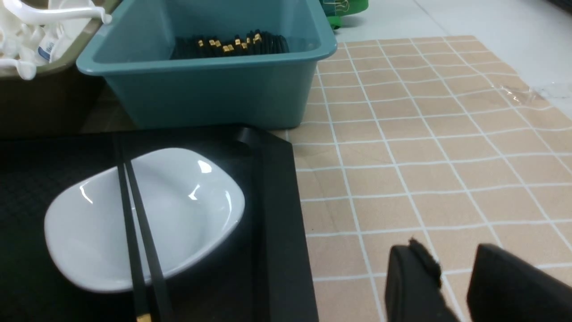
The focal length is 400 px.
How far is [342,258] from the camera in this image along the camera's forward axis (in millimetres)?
301

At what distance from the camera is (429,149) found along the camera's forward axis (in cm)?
40.5

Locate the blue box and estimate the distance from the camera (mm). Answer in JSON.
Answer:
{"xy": [201, 93], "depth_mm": 380}

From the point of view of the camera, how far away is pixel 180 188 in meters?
0.338

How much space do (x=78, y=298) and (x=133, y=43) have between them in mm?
298

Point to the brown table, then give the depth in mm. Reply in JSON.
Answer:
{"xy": [424, 134], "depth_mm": 425}

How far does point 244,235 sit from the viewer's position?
31.5cm

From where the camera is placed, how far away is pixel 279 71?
1.205ft

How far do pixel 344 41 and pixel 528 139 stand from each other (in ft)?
1.027

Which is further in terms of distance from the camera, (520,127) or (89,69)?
(520,127)

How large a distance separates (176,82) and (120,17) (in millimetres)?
145

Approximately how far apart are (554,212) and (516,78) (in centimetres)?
24.8

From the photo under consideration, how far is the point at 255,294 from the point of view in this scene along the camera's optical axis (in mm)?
273

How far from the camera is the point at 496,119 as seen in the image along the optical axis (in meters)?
0.444

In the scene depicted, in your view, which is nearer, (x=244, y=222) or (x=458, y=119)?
(x=244, y=222)

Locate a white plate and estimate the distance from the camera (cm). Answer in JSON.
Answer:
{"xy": [188, 209], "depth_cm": 33.0}

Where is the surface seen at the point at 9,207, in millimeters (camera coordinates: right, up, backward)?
(-242, -33, -345)

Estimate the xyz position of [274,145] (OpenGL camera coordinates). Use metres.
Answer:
(-0.018, 0.020, -0.355)

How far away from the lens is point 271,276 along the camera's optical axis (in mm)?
249

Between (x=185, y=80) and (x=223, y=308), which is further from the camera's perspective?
(x=185, y=80)
